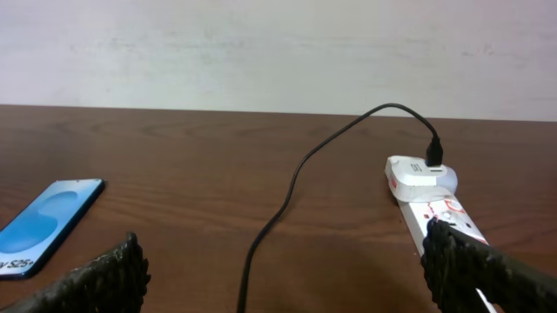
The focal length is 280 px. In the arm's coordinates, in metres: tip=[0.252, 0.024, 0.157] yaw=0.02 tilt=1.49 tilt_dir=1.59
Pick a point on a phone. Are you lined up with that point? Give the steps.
Phone: at (33, 235)
Going straight down, the gripper lands: below the image
Offset right in the image: about -0.272 m
Offset up in the image: about 0.160 m
Image right, in the arm's axes = (cos(yaw), sin(yaw)) = (cos(0.02), sin(0.02)) = (1.000, 0.020)
Image up, in the arm's axes = (-sin(yaw), cos(yaw)) = (-0.020, 1.000)
Move = offset right * image right + offset up * image up = -0.272 * (1.000, 0.020) + 0.160 * (-0.020, 1.000) = (-0.275, 0.155) m
New position = tip + move = (0.252, 0.024) + (-0.275, 0.155) = (-0.023, 0.179) m
Distance to move = sqrt((-0.275)^2 + 0.155^2) = 0.316 m
Lined up (within 0.02 m)? 0.316 >= 0.02, so no
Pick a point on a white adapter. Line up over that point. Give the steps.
White adapter: at (422, 185)
Going straight down, the gripper lands: below the image
Offset right in the image: about 0.160 m
Offset up in the image: about 0.191 m
Image right, in the arm's axes = (cos(yaw), sin(yaw)) = (cos(0.02), sin(0.02)) = (1.000, 0.020)
Image up, in the arm's axes = (-sin(yaw), cos(yaw)) = (-0.020, 1.000)
Move = offset right * image right + offset up * image up = 0.160 * (1.000, 0.020) + 0.191 * (-0.020, 1.000) = (0.156, 0.194) m
New position = tip + move = (0.252, 0.024) + (0.156, 0.194) = (0.408, 0.218) m
Distance to move = sqrt(0.156^2 + 0.194^2) = 0.249 m
Lined up already (within 0.02 m)? 0.249 >= 0.02, so no
